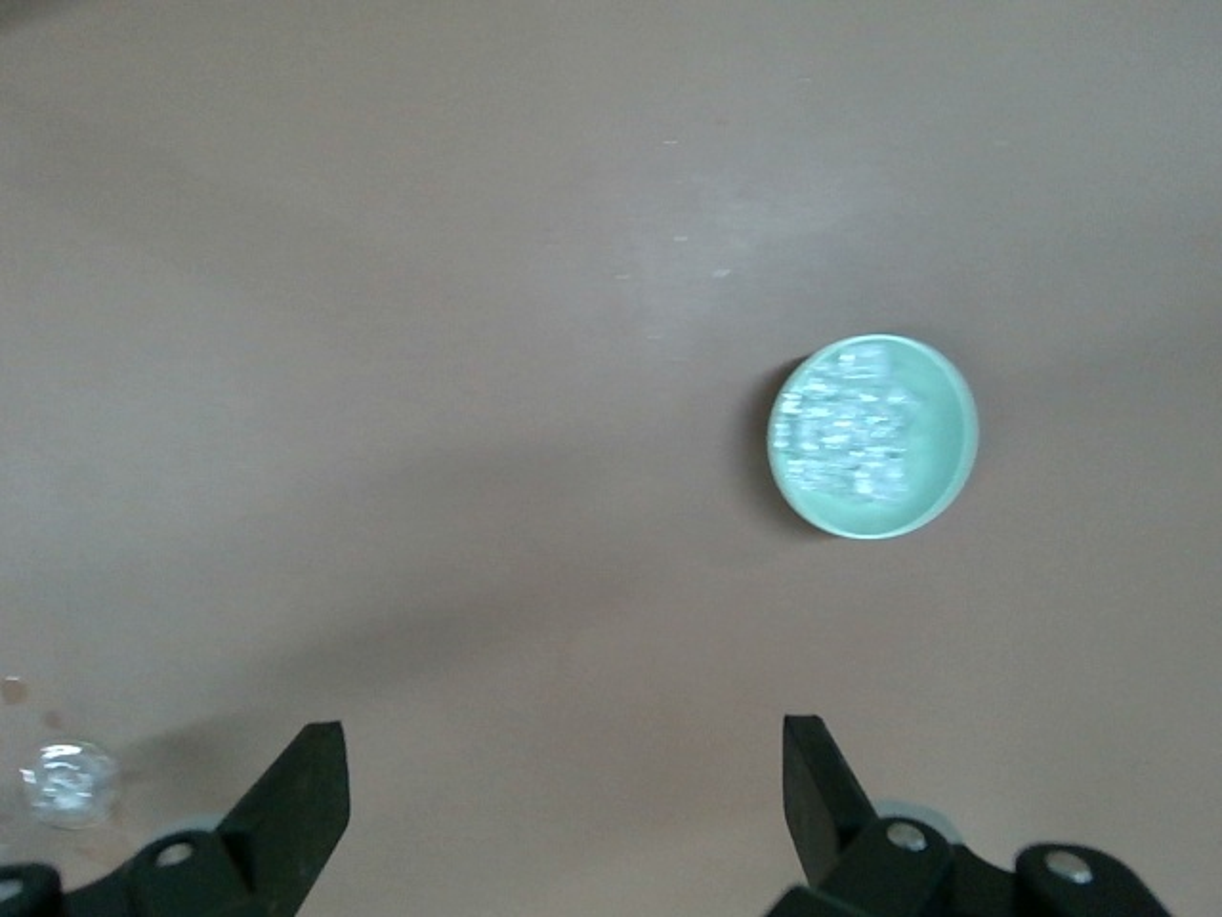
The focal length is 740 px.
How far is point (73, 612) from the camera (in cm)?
52.7
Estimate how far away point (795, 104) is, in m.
0.501
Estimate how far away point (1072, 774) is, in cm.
58.1
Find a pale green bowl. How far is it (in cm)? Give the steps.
Pixel: (944, 430)
Opposite edges: (872, 335), (872, 537)
Apparent size = 537 - 335 = 202 px
Physical size ≈ 13.8 cm
Depth = focal length × physical size / apparent size = 740 × 13.8 / 202 = 50.6 cm
